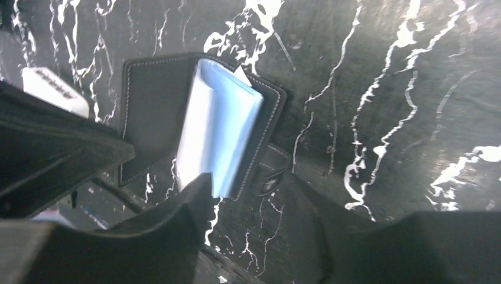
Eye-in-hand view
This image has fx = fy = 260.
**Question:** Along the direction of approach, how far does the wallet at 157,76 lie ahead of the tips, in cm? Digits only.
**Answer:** 6.4

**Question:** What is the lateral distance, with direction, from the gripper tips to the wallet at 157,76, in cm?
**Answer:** left: 6.0

